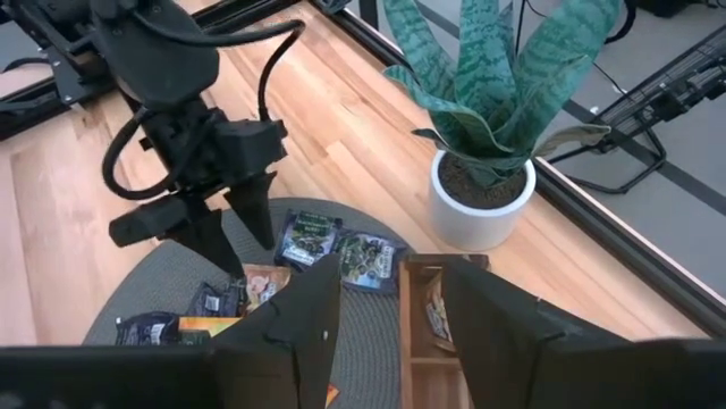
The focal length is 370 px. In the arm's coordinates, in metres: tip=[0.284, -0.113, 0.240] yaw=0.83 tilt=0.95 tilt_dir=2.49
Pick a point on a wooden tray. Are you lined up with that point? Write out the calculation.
Wooden tray: at (435, 387)
Going straight down, the gripper lands at: (406, 378)
Gap right in the picture ≈ 0.023 m
Gap up in the picture ≈ -0.002 m
Picture right, in the arm's axes = (cos(yaw), sin(yaw)) = (cos(0.83), sin(0.83)) = (0.675, 0.738)
Picture up, in the arm's axes = (-sin(yaw), cos(yaw)) = (-0.738, 0.675)
Move = gap right × picture right + gap up × picture up = 0.023 × (0.675, 0.738) + (-0.002) × (-0.738, 0.675) = (0.017, 0.016) m
Goal = tip + move = (0.284, -0.113) + (0.017, 0.016) = (0.301, -0.097) m
Distance to move = √(0.017² + 0.016²) = 0.023 m
Lined up (within 0.02 m)? 0.023 ≥ 0.02, so no
